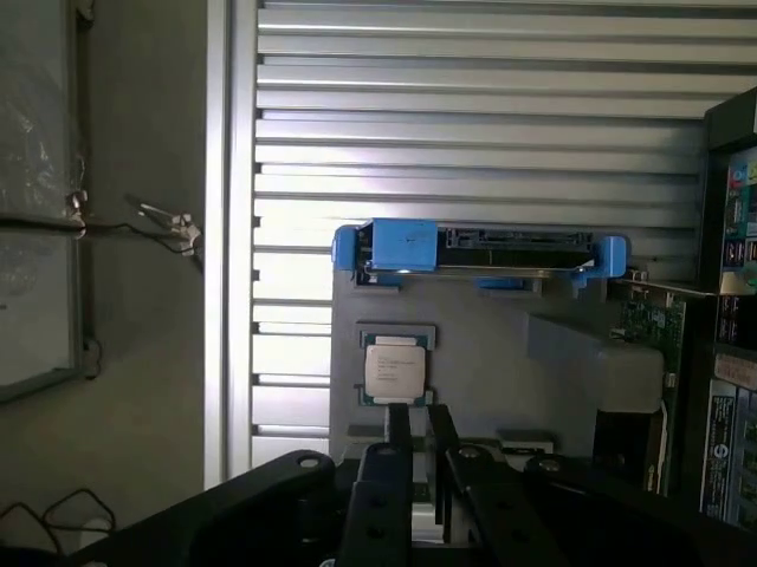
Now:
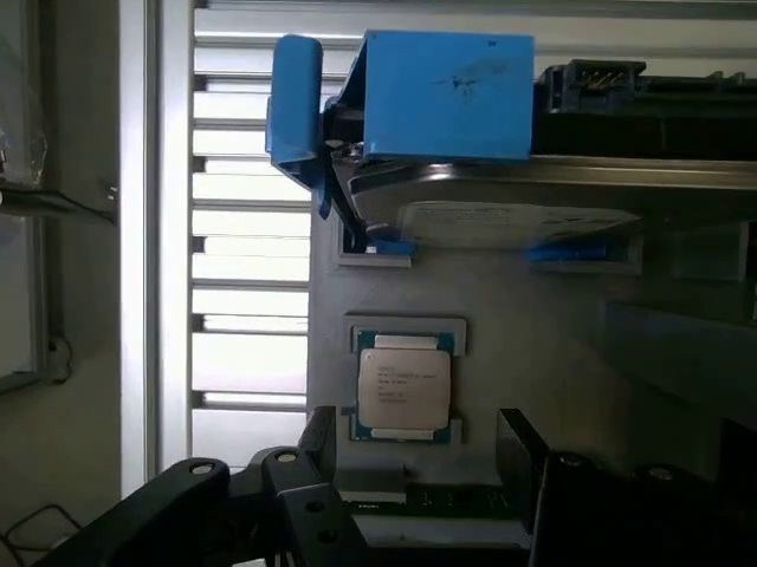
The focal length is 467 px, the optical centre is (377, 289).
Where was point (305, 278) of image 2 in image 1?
[329, 298]
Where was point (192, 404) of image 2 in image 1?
[252, 383]
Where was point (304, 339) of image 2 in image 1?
[328, 339]
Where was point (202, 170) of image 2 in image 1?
[259, 226]
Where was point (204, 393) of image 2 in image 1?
[259, 375]
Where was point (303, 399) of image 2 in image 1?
[328, 379]
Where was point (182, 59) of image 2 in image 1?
[247, 153]
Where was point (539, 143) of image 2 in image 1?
[442, 260]
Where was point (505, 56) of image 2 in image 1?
[426, 229]
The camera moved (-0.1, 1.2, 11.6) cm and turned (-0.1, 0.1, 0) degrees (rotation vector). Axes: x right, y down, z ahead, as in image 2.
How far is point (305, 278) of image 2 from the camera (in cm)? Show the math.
Match in image 1: (329, 298)
Lens distortion: small
Corrected for the turn = (329, 298) rotated by (0.1, -0.1, 0) degrees = (328, 297)
Parallax in x = 328 - 305 = 23 px
Pixels from centre = 328 - 377 = -49 px
Depth = (focal length · move right - pixels from centre · move ahead) / parallax = (467 · (-0.1) - (-49) · 11.6) / 23 = (-46.7 - (-568.4)) / 23 = 521.7 / 23 = 22.7 cm
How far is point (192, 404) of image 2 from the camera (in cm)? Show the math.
Match in image 1: (252, 383)
Lens distortion: small
Corrected for the turn = (252, 383) rotated by (0.1, -0.1, 0) degrees = (251, 382)
Parallax in x = 251 - 192 = 59 px
Pixels from centre = 251 - 377 = -126 px
Depth = (focal length · move right - pixels from centre · move ahead) / parallax = (467 · (-0.1) - (-126) · 11.6) / 59 = (-46.7 - (-1461.6)) / 59 = 1414.9 / 59 = 24.0 cm
